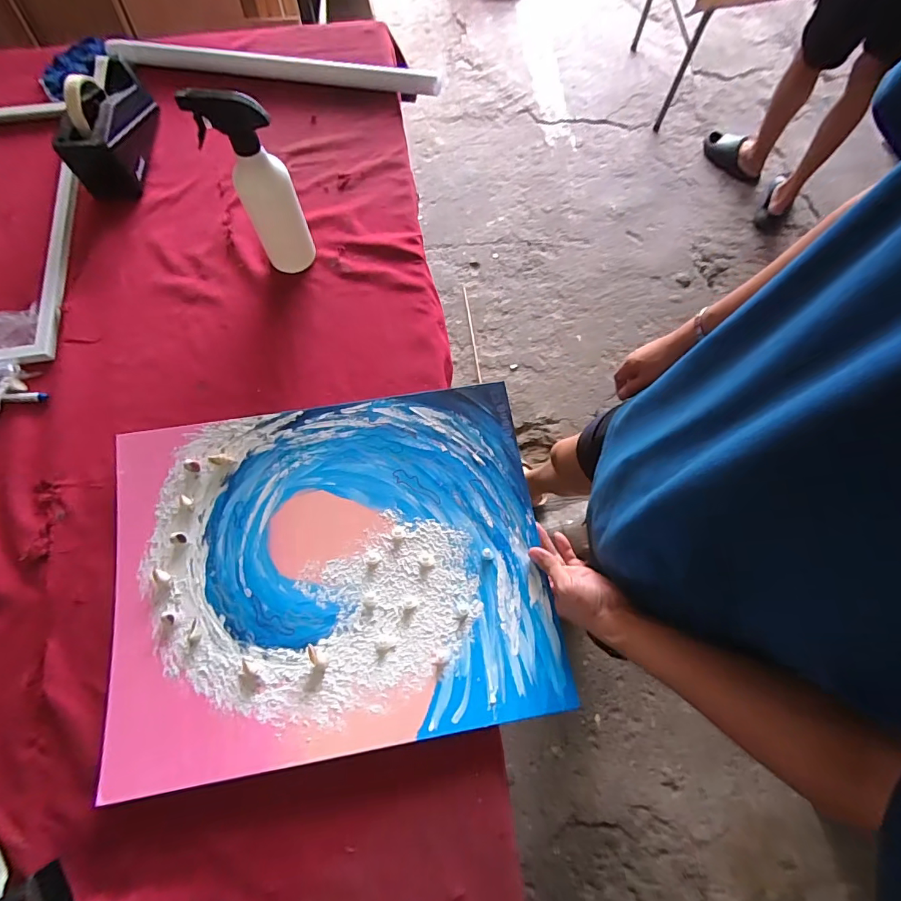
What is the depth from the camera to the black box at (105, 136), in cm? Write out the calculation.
Edges: (106, 54), (105, 201)
Real size across the view ~ 22.5 cm
Size in the image = sqrt((106 - 105)**2 + (201 - 54)**2) = 147 px
Focal length ~ 470 px
Depth = focal length * real size / size in the image = 470 * 22.5 / 147 = 71.9 cm
